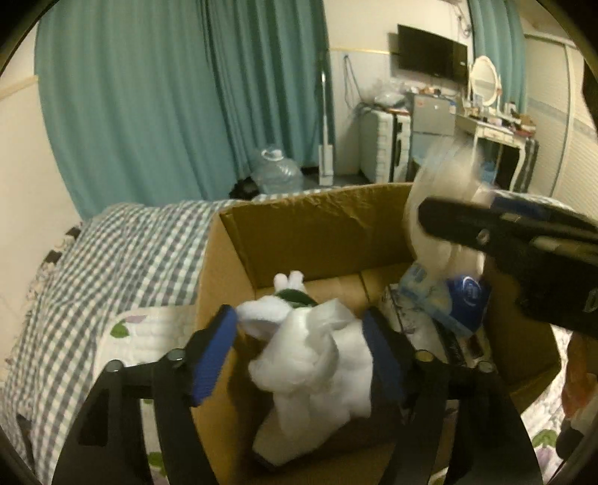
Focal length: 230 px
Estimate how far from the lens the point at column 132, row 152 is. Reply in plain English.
Around 654 millimetres.
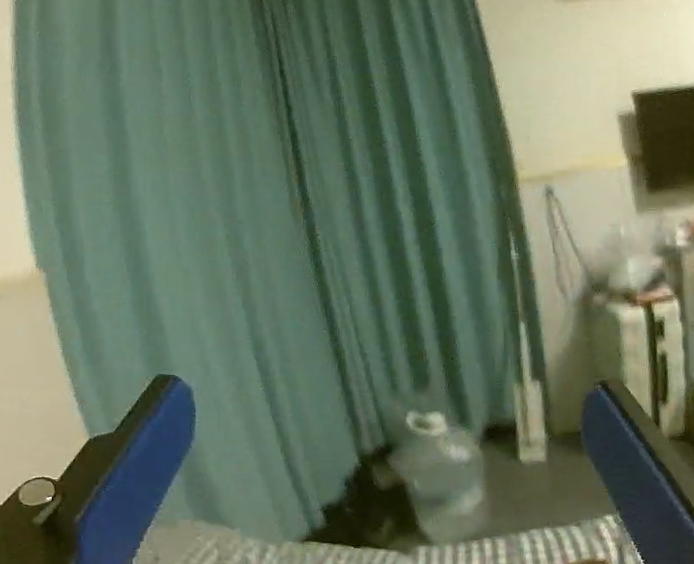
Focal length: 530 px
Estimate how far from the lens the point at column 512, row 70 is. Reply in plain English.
Around 1966 millimetres.
